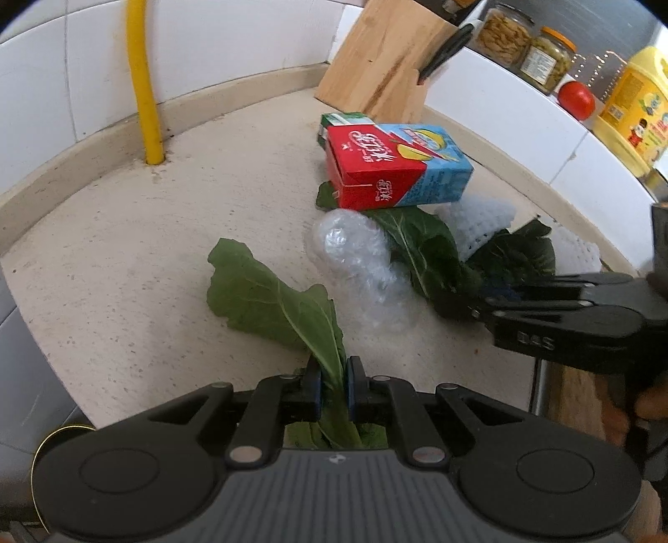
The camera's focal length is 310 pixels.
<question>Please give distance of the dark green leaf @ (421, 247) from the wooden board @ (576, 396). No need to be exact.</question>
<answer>My estimate is 19 centimeters.</answer>
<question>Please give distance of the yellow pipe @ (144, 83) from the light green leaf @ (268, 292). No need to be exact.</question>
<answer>My estimate is 23 centimeters.</answer>
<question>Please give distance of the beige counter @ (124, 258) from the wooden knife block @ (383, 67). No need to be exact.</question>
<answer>My estimate is 38 centimeters.</answer>
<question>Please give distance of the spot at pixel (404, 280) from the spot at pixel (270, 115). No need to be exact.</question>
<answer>My estimate is 29 centimeters.</answer>
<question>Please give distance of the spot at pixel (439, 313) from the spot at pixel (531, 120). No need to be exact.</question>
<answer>My estimate is 39 centimeters.</answer>
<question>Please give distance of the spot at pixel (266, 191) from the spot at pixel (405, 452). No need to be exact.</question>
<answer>My estimate is 25 centimeters.</answer>
